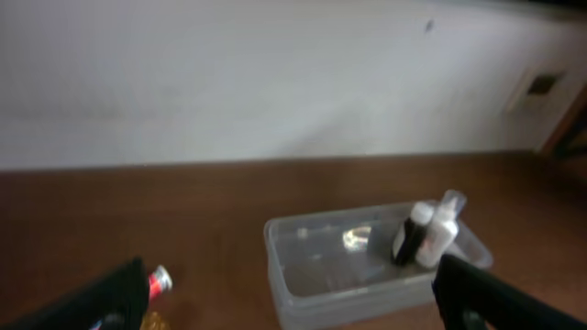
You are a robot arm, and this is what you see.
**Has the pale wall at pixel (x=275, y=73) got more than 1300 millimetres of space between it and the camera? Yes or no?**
No

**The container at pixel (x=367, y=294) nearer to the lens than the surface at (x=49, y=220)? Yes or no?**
Yes

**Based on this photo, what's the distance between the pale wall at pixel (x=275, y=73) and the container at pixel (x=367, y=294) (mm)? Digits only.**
437

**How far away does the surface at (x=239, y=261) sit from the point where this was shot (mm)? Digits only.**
472

